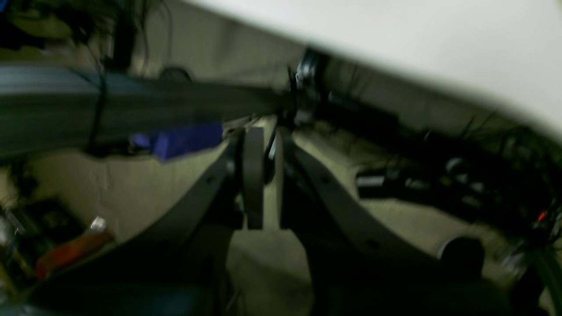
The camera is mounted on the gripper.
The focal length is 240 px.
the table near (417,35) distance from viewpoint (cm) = 12.8
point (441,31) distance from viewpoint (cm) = 12.3
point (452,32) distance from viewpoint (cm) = 12.1
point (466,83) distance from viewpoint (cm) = 12.5
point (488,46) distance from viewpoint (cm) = 11.8
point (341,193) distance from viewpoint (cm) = 7.5
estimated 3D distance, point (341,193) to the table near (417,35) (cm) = 10.8
